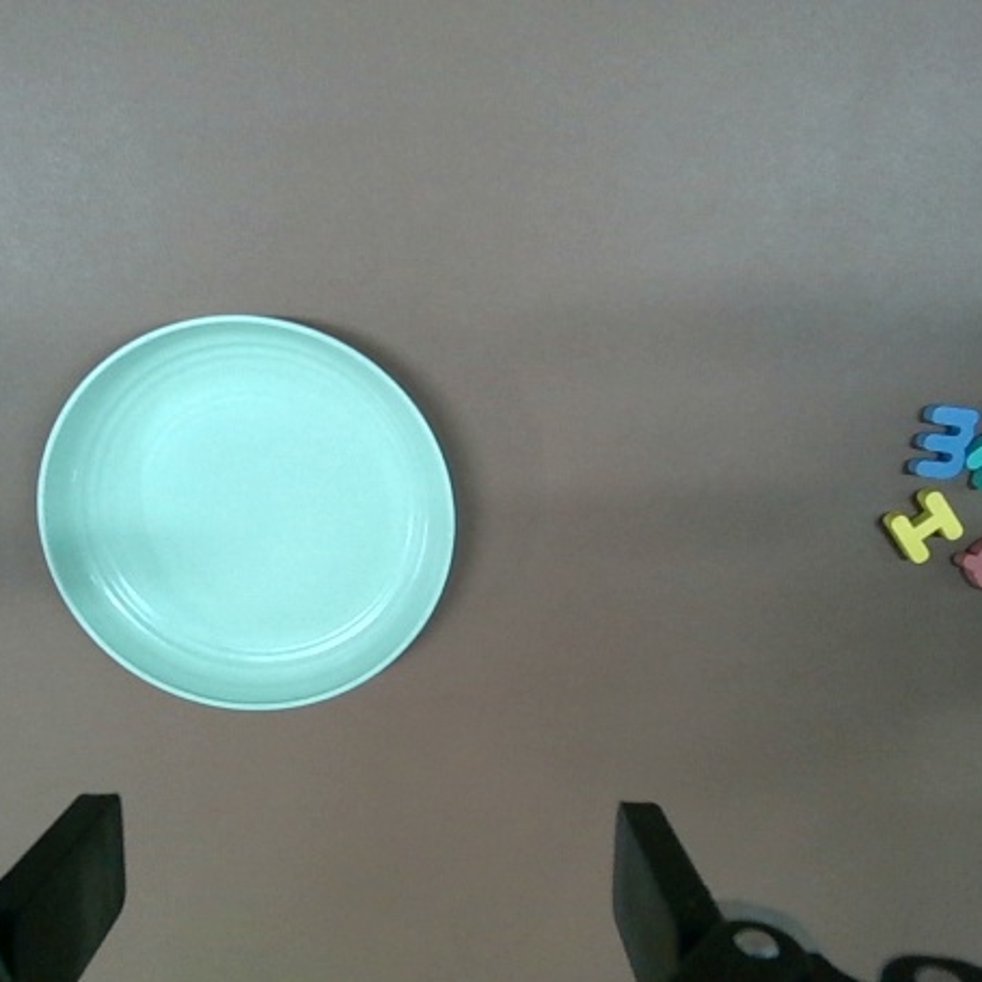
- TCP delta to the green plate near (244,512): 8 centimeters left, 5 centimeters up and 26 centimeters forward
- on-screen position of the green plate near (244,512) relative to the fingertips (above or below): above
